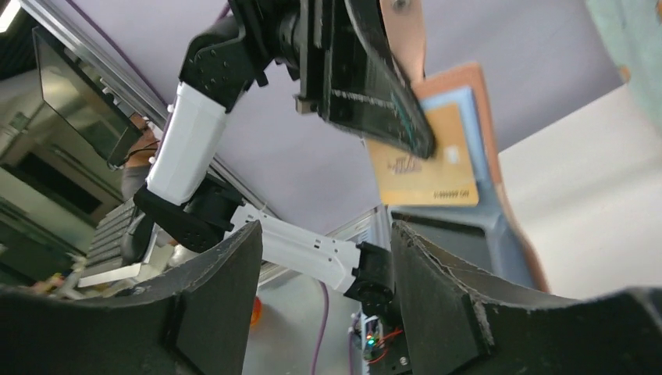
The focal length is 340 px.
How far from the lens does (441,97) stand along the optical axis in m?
0.176

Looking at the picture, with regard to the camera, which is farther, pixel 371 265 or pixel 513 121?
pixel 513 121

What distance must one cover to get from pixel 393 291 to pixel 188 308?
0.458 m

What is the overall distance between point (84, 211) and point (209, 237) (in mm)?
5396

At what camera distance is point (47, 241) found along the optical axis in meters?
4.585

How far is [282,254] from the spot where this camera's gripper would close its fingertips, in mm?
348

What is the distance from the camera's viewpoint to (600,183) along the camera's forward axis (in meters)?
0.504

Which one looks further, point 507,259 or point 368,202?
point 368,202

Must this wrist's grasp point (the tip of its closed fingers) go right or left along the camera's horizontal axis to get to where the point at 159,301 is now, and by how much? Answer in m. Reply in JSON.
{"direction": "left", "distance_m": 0.031}

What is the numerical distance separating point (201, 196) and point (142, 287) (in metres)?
0.419

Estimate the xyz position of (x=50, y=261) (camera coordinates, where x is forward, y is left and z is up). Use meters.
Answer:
(4.585, 3.829, -0.996)

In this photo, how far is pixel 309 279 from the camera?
814 millimetres

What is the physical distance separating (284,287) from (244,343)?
0.773 m

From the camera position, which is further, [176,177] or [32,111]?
[32,111]

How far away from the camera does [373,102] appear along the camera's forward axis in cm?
21.3

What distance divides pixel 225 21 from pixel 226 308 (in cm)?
29.6

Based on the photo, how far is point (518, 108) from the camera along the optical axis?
669 millimetres

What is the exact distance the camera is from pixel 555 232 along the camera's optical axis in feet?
1.635

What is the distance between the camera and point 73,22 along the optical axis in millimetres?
615

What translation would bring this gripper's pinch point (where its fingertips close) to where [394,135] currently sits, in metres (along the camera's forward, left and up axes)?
(0.055, -0.041, 0.049)

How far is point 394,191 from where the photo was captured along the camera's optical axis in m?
0.232

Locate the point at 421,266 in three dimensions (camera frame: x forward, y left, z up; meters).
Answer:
(0.100, -0.027, -0.023)

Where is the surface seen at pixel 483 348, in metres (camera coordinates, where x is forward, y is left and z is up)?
(0.060, -0.028, -0.029)

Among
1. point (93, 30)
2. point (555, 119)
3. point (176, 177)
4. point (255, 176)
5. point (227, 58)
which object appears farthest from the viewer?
point (255, 176)

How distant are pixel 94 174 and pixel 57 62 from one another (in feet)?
15.918

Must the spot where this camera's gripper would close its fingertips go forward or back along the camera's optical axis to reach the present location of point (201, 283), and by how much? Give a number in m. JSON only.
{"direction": "back", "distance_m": 0.069}

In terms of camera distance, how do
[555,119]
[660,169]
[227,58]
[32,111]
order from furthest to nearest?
[32,111], [555,119], [660,169], [227,58]
